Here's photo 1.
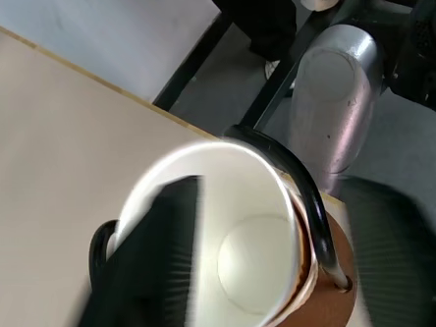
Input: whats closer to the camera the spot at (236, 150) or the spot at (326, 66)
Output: The spot at (236, 150)
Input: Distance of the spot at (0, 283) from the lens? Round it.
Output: 30 cm
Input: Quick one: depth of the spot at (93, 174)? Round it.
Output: 31 cm
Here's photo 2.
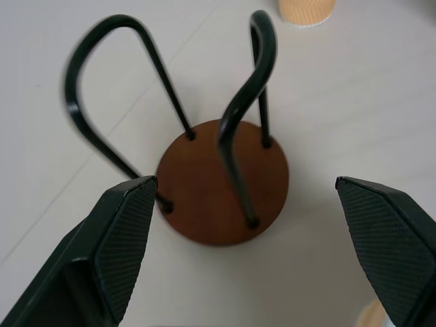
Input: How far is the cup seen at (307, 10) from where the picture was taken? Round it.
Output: 26 cm
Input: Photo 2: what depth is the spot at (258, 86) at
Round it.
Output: 9 cm
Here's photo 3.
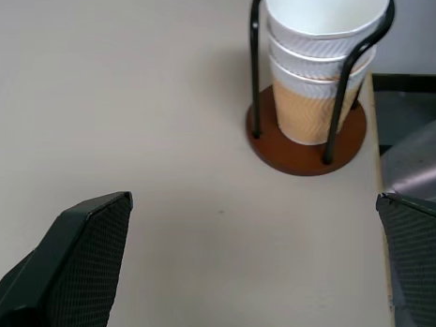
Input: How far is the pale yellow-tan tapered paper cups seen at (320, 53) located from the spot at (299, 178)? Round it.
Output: 12 cm
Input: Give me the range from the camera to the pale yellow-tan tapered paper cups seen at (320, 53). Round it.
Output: 22 cm
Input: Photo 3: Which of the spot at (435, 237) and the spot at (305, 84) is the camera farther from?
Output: The spot at (305, 84)
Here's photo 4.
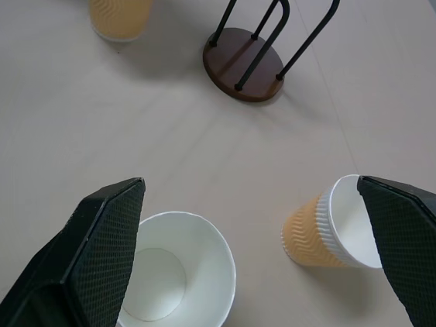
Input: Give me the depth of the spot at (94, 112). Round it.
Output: 28 cm
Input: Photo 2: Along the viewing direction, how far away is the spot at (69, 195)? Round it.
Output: 25 cm
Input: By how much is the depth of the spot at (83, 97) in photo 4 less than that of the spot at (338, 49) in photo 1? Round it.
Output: 9 cm
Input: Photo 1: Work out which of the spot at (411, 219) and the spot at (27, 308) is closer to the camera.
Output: The spot at (411, 219)
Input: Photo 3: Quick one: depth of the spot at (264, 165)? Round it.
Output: 32 cm
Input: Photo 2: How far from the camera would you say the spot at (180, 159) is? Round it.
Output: 23 cm
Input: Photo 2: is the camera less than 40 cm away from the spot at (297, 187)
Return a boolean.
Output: True
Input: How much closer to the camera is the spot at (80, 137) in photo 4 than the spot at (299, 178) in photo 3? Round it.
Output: 5 cm
